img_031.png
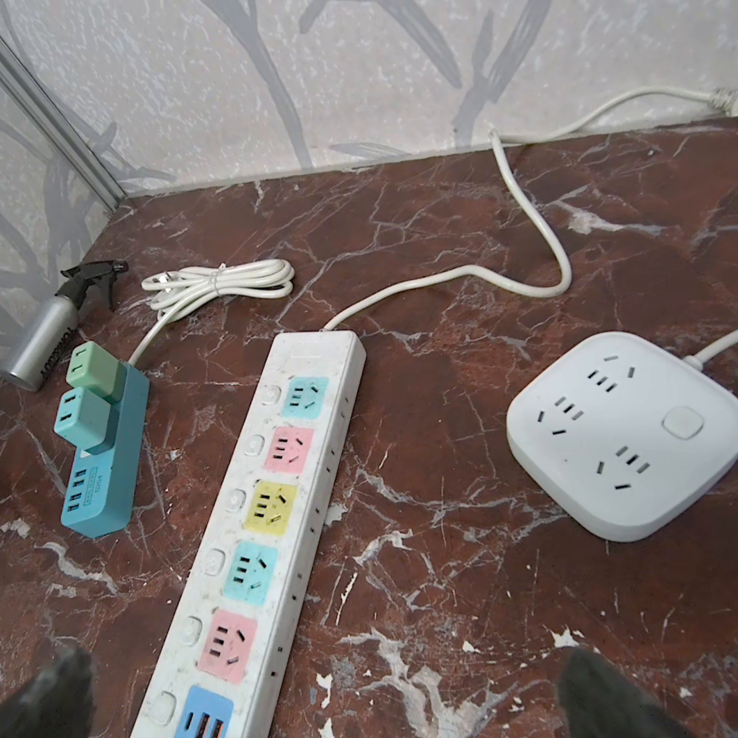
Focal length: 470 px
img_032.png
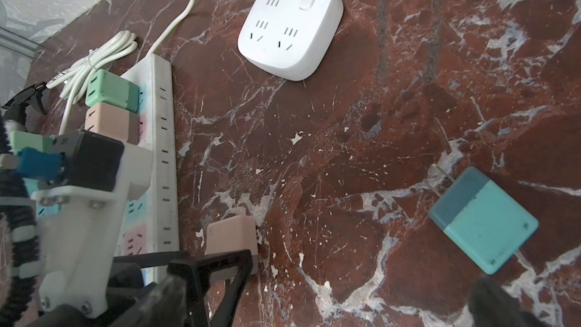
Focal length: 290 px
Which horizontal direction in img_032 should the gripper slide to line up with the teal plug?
right

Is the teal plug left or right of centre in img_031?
left

